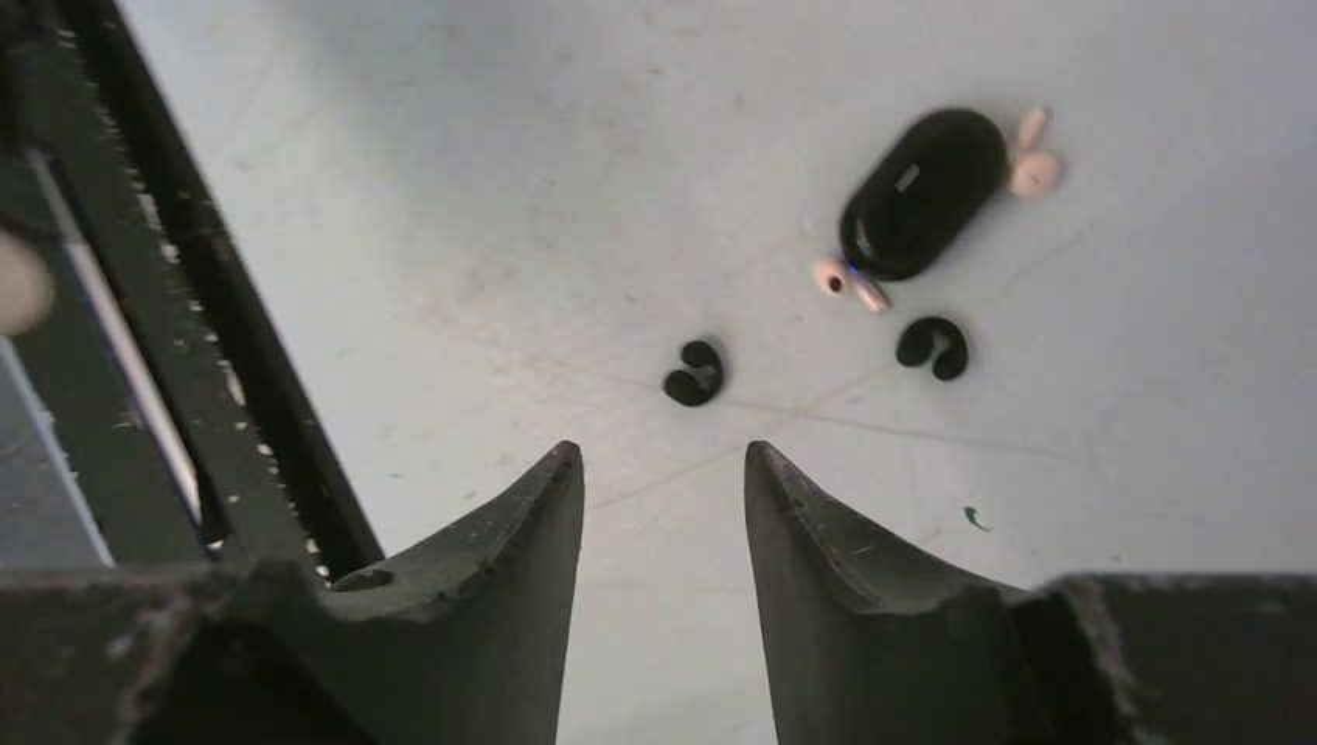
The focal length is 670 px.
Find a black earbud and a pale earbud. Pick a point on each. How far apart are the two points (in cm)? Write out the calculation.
Black earbud: pixel (917, 345), depth ≈ 24.8 cm
Pale earbud: pixel (1035, 166), depth ≈ 23.4 cm
Difference across the image ≈ 7.3 cm
Depth difference = 24.8 − 23.4 = 1.4 cm
Total distance = √(difference across the image² + depth difference²) = √(7.3² + 1.4²) = 7.4 cm
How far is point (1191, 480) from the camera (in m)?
0.240
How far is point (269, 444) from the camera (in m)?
0.332
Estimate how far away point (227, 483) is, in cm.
33.8
